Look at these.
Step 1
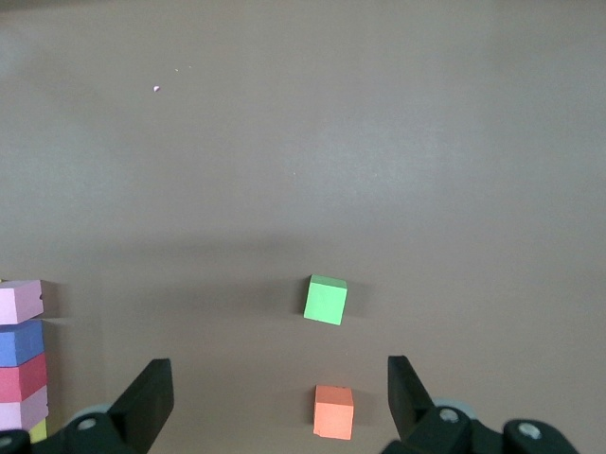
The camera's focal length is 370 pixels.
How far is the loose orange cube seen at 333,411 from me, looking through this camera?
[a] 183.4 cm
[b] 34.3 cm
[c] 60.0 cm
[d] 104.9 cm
c
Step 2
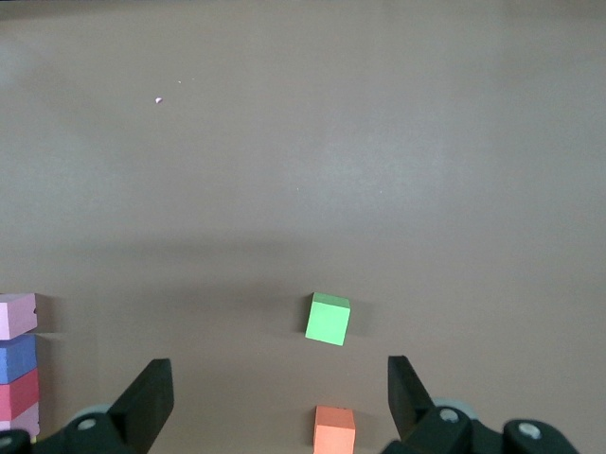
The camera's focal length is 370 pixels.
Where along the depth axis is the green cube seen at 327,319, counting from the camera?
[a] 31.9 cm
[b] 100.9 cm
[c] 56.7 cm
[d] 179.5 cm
c
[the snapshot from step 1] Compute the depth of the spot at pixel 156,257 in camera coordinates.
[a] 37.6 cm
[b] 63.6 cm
b
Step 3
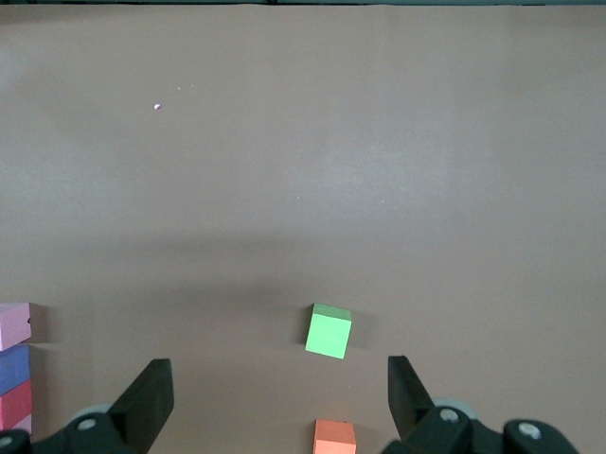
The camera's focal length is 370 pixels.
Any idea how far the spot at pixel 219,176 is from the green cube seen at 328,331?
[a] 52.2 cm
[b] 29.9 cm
b
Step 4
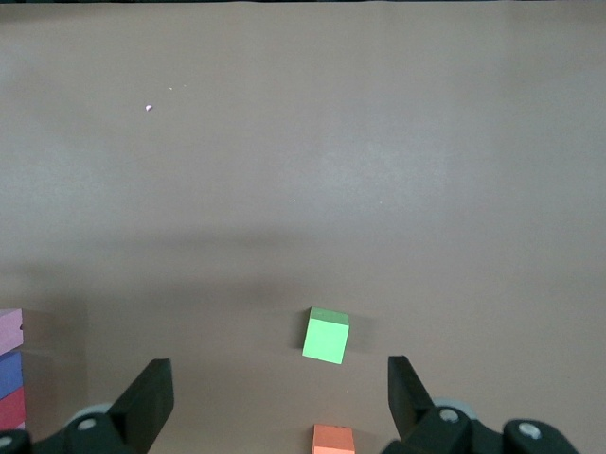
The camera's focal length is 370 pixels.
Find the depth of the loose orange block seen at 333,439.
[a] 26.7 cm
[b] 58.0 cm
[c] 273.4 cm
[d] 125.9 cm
b
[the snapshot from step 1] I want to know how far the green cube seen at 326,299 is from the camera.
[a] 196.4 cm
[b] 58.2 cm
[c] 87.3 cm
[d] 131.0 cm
b
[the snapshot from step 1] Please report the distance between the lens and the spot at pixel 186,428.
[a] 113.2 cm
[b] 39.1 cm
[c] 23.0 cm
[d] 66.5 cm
d
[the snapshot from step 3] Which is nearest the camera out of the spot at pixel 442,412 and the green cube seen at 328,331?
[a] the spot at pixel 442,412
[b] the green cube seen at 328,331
a
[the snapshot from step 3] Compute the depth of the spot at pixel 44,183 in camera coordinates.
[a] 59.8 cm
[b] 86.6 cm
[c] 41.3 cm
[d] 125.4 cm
a
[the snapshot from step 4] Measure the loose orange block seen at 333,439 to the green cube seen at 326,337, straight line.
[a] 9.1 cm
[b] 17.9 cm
b
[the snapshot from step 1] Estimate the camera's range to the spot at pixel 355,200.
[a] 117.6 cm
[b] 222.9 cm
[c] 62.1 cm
c
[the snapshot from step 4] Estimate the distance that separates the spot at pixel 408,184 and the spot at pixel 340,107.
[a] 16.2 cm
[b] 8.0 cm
a
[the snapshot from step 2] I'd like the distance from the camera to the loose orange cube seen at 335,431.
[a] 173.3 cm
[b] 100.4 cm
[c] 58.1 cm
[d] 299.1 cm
c
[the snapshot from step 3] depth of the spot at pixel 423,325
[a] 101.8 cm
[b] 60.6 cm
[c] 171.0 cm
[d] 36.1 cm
b
